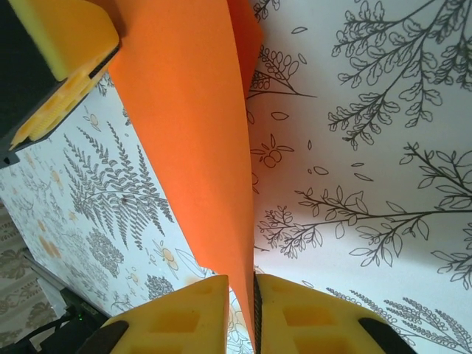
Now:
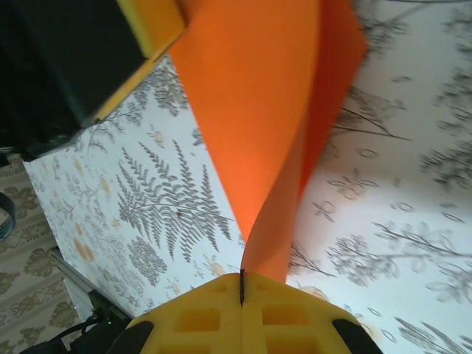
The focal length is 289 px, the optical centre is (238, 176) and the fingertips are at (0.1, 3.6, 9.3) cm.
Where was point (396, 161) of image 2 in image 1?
[306, 121]
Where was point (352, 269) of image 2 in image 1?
[282, 242]
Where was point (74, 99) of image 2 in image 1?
out of view
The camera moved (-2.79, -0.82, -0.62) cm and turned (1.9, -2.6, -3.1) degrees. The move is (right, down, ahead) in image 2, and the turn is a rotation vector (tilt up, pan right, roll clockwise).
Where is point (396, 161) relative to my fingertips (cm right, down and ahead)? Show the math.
Same point in image 1: (306, 121)
Lens distortion: small
Corrected for the turn = (306, 121) rotated by (-1.9, 2.6, 3.1) degrees = (322, 134)
Parallax in x = 322 − 396 = -74 px
Pixels from centre = 322 − 238 = 84 px
Depth = (focal length × move right − pixels from centre × move ahead) / parallax = (289 × (-2.79) − 84 × (-0.62)) / (-74) = (-806.31 − (-52.08)) / (-74) = -754.23 / (-74) = 10.2 cm
Right of the camera = (x − centre x) × depth / focal length = (396 − 238) × 10.2 / 289 = 5.6 cm
Down from the camera = (y − centre y) × depth / focal length = (161 − 176) × 10.2 / 289 = -0.5 cm
From the fingertips = (right, down, depth) − fingertips = (5.6, -0.5, 10.2) − (0.1, 3.6, 9.3) = (5.5, -4.1, 0.9) cm
If I closed now, would that point be between the fingertips? no
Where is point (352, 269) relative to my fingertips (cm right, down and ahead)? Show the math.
Same point in image 1: (282, 242)
Lens distortion: small
Corrected for the turn = (282, 242) rotated by (-1.9, 2.6, 3.1) degrees = (292, 255)
Parallax in x = 292 − 352 = -60 px
Pixels from centre = 292 − 238 = 54 px
Depth = (focal length × move right − pixels from centre × move ahead) / parallax = (289 × (-2.79) − 54 × (-0.62)) / (-60) = (-806.31 − (-33.48)) / (-60) = -772.83 / (-60) = 12.9 cm
Right of the camera = (x − centre x) × depth / focal length = (352 − 238) × 12.9 / 289 = 5.1 cm
Down from the camera = (y − centre y) × depth / focal length = (269 − 176) × 12.9 / 289 = 4.2 cm
From the fingertips = (right, down, depth) − fingertips = (5.1, 4.2, 12.9) − (0.1, 3.6, 9.3) = (5.0, 0.6, 3.6) cm
If I closed now, would that point be between the fingertips? no
